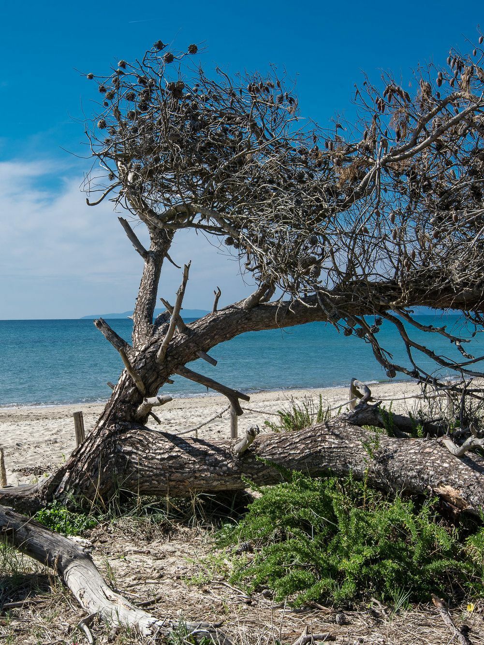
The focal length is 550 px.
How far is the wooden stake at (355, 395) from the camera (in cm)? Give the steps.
Edge pixels: (353, 377), (353, 409)
Actual size ≈ 34.0 cm
Size in the image = 409 − 377 = 32 px
Depth = focal length × actual size / size in the image = 550 × 34.0 / 32 = 584.4 cm
